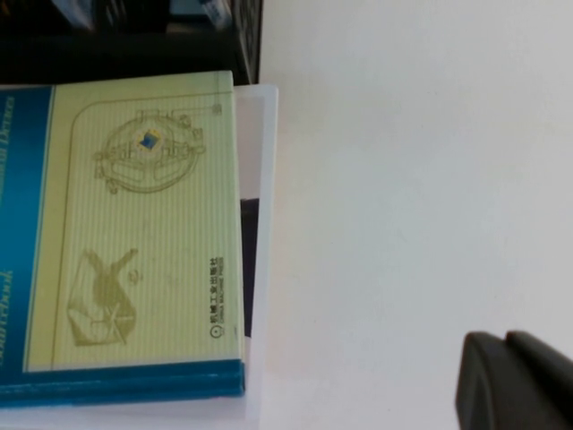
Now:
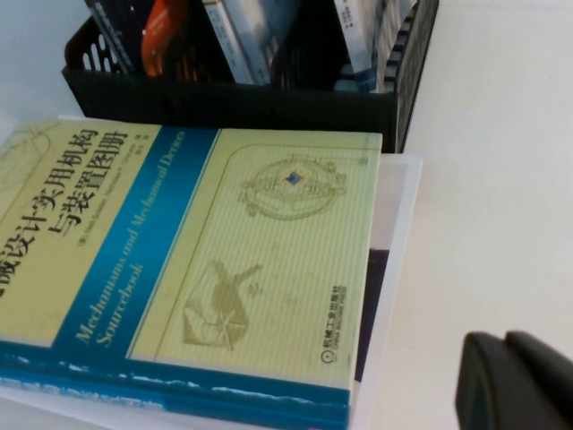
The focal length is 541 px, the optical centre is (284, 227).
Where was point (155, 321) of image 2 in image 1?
[41, 329]
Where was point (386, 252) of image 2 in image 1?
[256, 200]
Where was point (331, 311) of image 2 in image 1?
[212, 285]
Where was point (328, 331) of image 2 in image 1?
[212, 307]
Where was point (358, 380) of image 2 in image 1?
[248, 335]
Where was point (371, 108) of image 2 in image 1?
[214, 49]
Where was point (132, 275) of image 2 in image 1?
[4, 283]
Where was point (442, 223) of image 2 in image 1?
[307, 142]
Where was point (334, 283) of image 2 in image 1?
[210, 255]
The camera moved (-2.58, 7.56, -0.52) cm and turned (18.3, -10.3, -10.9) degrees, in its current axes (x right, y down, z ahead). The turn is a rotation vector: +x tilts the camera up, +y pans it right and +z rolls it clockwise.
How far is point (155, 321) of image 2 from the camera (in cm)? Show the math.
Match in image 1: (41, 329)
Lens distortion: small
With the camera's turn undone = (41, 329) rotated by (-18.3, 10.3, 10.9) degrees = (100, 468)
Parallax in y = 468 - 321 = 147 px
Pixels from centre = 468 - 227 = 241 px
Depth = (focal length * move down - pixels from centre * move ahead) / parallax = (541 * 7.56 - 241 * (-0.52)) / 147 = (4089.96 - (-125.32)) / 147 = 4215.28 / 147 = 28.7 cm
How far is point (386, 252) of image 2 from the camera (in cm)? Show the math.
Match in image 1: (256, 200)
Lens distortion: small
With the camera's turn undone = (256, 200) rotated by (-18.3, 10.3, 10.9) degrees = (343, 381)
Parallax in y = 381 - 252 = 129 px
Pixels from centre = 381 - 227 = 154 px
Depth = (focal length * move down - pixels from centre * move ahead) / parallax = (541 * 7.56 - 154 * (-0.52)) / 129 = (4089.96 - (-80.08)) / 129 = 4170.04 / 129 = 32.3 cm
